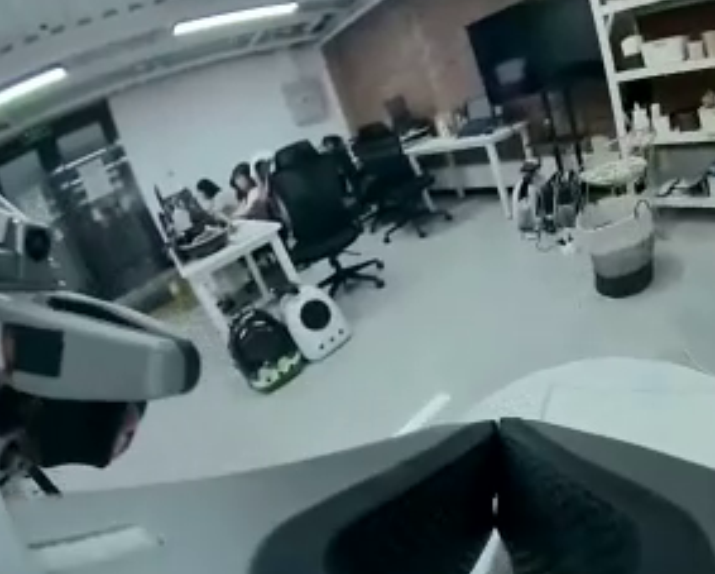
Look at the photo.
dist the surface at x=218, y=173 to the surface at x=524, y=393:
524 centimetres
the surface at x=218, y=173 z-depth:
507 centimetres
the surface at x=524, y=393 range from camera:
56 centimetres
Euclidean the surface at x=228, y=297–the surface at x=690, y=287:
367 centimetres
the surface at x=670, y=393 → the surface at x=456, y=59 length:
389 centimetres
